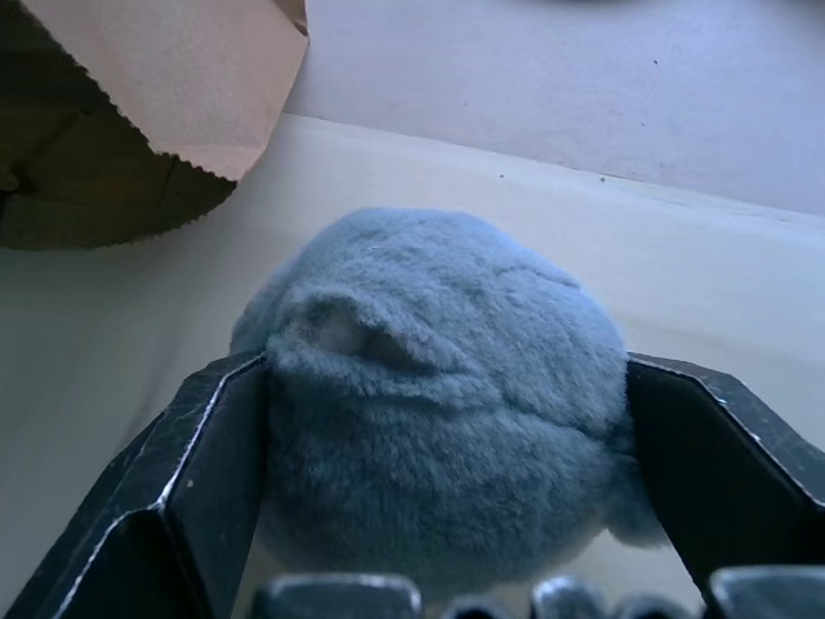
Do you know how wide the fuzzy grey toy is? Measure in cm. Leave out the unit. 6.1
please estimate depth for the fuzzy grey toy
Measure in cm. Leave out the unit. 7.5
